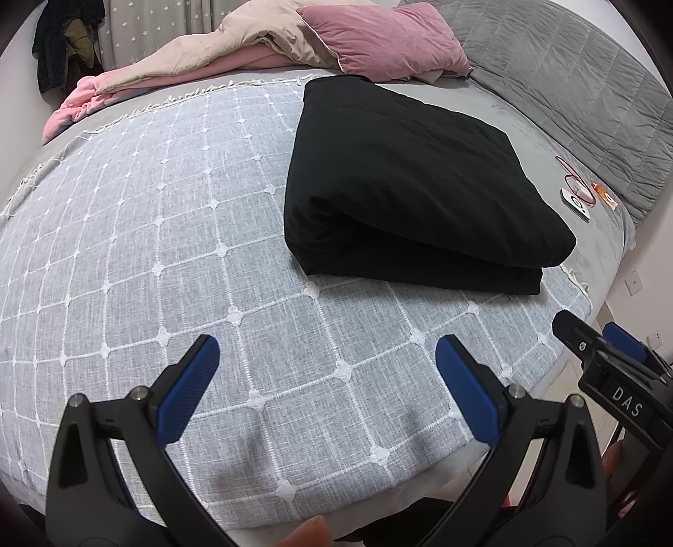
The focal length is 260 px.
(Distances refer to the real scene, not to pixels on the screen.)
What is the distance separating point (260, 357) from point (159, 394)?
0.367 ft

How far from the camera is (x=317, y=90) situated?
0.32 meters

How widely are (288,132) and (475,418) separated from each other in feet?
1.34

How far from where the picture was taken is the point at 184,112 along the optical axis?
41.3 centimetres

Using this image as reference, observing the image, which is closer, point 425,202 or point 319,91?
point 425,202

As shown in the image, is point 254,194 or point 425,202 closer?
point 425,202

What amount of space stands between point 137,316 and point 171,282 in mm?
45

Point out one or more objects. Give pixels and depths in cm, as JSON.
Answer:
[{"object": "grey checked throw", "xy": [125, 235], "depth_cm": 22.5}, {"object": "folded black garment", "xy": [404, 184], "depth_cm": 17.2}]

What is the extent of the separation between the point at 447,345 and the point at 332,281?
0.418 feet

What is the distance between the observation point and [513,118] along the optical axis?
2.318ft

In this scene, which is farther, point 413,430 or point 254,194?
point 254,194

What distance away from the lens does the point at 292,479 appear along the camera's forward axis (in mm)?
126

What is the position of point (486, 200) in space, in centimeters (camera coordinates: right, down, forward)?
(13.5, -6.0, 18.7)

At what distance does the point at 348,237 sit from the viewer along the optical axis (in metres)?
0.20

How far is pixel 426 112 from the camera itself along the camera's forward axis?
273mm

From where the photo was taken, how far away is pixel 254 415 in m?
0.15

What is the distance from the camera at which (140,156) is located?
31.7cm

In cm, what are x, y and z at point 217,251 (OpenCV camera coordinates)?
(-10.3, -1.7, 22.4)
